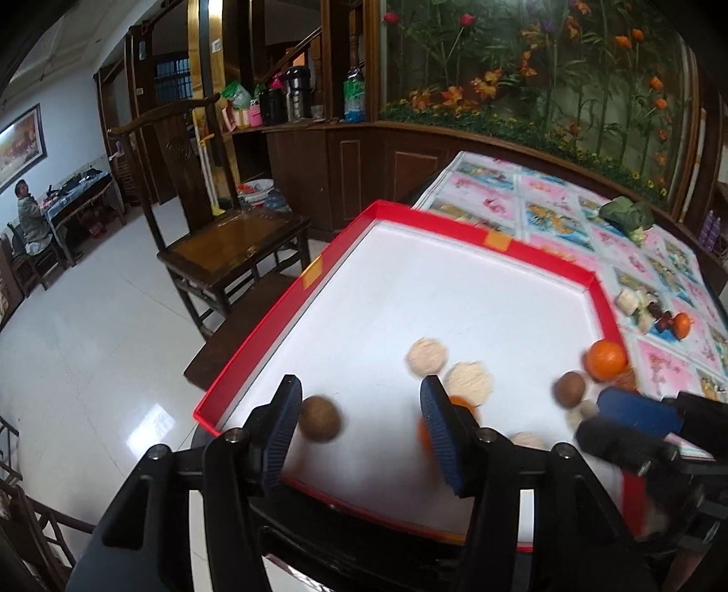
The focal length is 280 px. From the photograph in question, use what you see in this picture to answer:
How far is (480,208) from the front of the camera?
370 mm

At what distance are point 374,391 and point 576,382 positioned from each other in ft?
0.434

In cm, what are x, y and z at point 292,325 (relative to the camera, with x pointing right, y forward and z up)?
(-4.5, 18.3, -1.2)

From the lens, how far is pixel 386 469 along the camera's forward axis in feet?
0.401

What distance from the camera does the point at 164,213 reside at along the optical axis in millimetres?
2348

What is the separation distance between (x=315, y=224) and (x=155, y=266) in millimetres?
1205

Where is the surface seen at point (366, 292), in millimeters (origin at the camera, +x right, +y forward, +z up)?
(4, 213, 12)

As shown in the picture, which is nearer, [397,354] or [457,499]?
[457,499]

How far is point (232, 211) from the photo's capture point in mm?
997

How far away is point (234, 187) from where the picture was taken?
38.72 inches

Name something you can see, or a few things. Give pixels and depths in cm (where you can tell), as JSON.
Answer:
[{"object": "person", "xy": [30, 219]}, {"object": "brown ball", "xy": [321, 418], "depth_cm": 12.4}, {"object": "red-rimmed white tray", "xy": [255, 337], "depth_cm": 14.8}, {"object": "orange", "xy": [456, 399]}, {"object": "wooden chair", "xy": [232, 242], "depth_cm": 82.3}, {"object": "green vegetable", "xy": [626, 214]}]

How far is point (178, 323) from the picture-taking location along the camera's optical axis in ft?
3.920

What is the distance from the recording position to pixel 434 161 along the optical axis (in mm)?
1227

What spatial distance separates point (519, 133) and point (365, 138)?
79.8cm

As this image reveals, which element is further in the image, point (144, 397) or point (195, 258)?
point (144, 397)

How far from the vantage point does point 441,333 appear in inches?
7.39

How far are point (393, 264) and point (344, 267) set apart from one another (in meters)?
0.043

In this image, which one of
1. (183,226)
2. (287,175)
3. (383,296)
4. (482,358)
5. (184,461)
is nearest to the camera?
(184,461)
